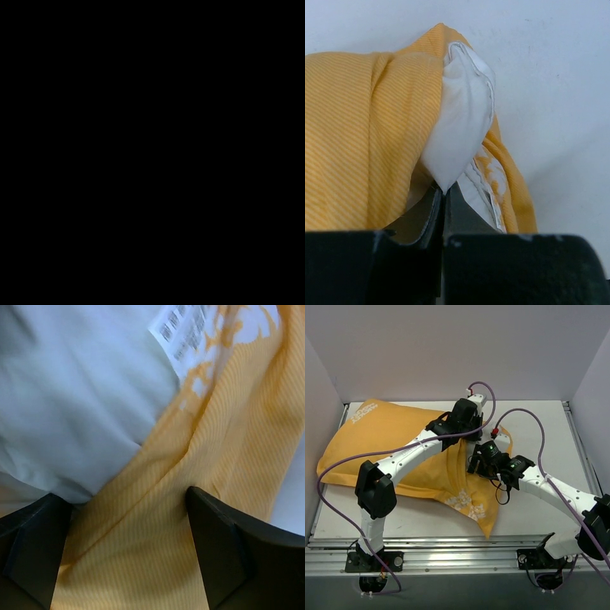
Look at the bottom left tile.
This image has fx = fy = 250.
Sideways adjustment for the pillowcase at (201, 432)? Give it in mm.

41 right

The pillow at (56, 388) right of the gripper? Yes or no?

no

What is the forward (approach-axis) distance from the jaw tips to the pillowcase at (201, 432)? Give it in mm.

14

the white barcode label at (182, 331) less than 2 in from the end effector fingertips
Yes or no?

no

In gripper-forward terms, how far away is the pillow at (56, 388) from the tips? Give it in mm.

12

